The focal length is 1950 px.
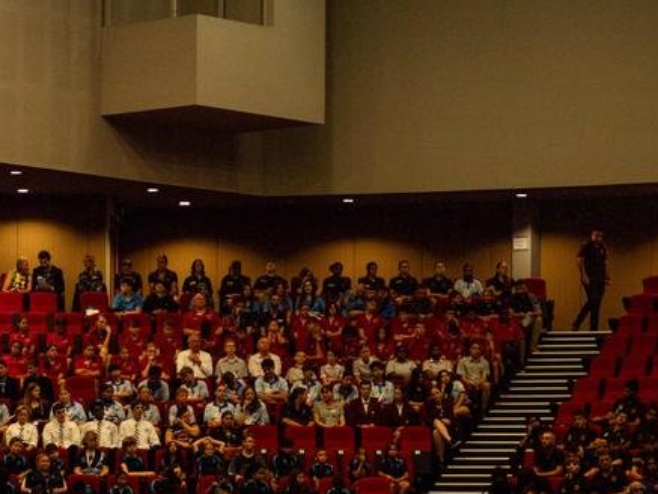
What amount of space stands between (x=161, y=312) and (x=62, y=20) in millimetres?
3822

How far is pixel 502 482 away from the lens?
59.6 feet

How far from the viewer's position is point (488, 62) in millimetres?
25088

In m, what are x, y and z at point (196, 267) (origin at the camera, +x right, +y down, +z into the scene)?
(-1.72, 0.26, 25.26)

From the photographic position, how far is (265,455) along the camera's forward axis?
1907cm

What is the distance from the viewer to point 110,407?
20.2m

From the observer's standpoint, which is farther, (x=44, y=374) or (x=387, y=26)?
(x=387, y=26)

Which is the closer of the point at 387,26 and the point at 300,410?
the point at 300,410

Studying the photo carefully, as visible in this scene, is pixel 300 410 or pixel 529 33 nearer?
pixel 300 410

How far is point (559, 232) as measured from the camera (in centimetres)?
2681

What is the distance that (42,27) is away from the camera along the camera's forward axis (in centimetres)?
2378

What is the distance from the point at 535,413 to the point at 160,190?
6.70 meters

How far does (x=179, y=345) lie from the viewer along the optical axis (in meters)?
22.8

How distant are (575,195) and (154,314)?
19.6 feet

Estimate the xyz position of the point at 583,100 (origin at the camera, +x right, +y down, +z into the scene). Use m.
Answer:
(3.14, -1.82, 24.66)

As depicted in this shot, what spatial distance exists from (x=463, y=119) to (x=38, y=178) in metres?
5.47

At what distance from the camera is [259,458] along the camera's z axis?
18.7 m

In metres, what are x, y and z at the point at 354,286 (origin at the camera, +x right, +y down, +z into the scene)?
(0.33, 0.52, 25.44)

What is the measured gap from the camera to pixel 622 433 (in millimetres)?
18765

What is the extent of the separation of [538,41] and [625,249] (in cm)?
336

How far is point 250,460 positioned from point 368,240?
9296mm
